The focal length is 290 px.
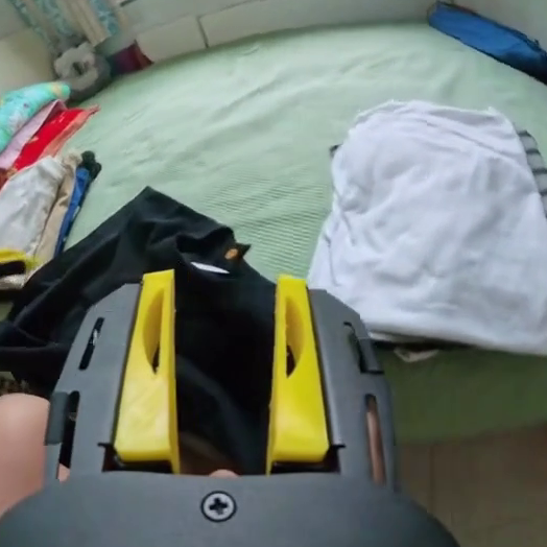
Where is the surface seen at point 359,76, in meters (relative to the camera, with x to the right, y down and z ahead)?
(0.245, -0.522, 0.677)

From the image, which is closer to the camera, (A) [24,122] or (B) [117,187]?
(B) [117,187]

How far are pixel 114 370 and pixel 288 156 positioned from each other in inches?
19.36

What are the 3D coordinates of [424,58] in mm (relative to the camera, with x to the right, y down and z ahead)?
(490, -657, 714)

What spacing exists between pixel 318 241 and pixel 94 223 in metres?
0.44

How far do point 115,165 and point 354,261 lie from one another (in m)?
0.64

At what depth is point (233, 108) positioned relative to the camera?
0.68m

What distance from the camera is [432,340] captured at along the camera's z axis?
243mm

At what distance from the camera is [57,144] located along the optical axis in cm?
89.4

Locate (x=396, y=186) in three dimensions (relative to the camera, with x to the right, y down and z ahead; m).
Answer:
(0.144, -0.100, 0.320)

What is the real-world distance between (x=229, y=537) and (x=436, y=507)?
80.8 cm

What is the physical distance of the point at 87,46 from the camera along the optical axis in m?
1.12

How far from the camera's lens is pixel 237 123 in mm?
614

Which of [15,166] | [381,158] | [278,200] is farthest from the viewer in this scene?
[15,166]

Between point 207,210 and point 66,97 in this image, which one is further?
point 66,97

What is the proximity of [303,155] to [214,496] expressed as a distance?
0.51 metres

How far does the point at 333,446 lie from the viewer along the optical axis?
0.06 meters

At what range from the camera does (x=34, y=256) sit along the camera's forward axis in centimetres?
44.0

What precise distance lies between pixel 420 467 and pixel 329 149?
0.73m

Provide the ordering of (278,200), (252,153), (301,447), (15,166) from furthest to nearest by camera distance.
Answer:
(15,166), (252,153), (278,200), (301,447)

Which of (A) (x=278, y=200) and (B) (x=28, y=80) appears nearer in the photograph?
(A) (x=278, y=200)

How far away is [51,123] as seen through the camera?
89.0 centimetres

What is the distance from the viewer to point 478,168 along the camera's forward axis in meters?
0.29
